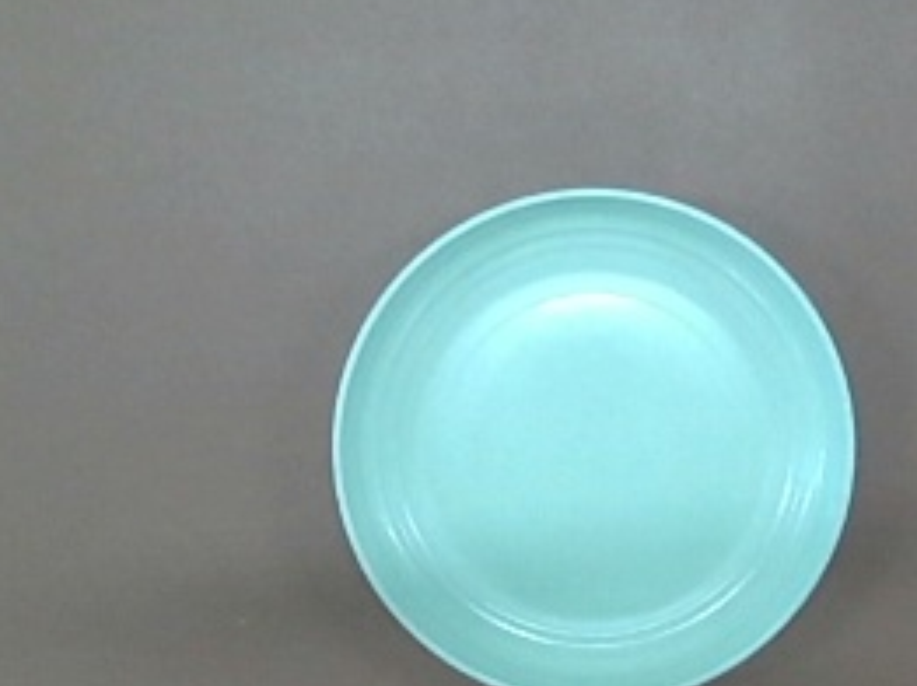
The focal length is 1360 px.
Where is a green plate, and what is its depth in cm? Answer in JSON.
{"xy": [593, 425], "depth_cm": 52.9}
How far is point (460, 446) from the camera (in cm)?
52.9
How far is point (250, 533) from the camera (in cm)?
53.8
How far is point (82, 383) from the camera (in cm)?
52.8
